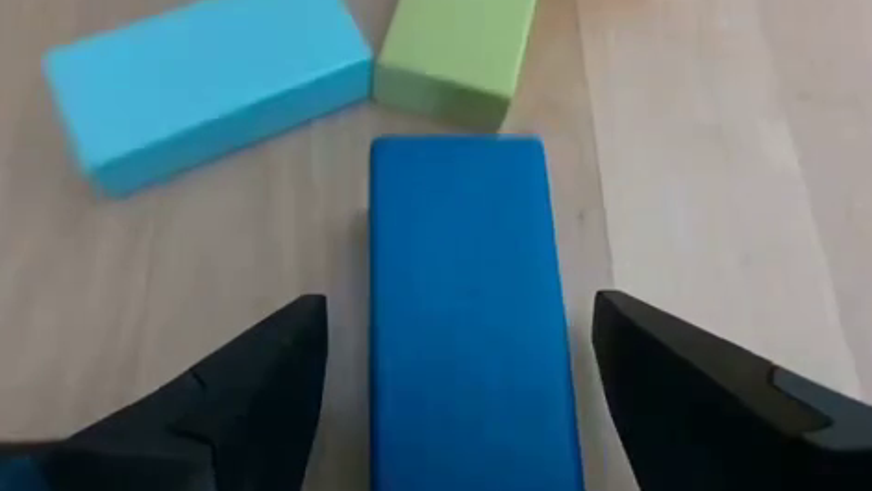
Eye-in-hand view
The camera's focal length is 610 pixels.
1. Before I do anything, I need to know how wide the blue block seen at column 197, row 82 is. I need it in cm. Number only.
3.2
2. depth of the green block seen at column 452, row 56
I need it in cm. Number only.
12.7
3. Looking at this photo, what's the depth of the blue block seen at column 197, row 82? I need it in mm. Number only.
121
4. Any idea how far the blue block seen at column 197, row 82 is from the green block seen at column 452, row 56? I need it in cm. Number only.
5.2
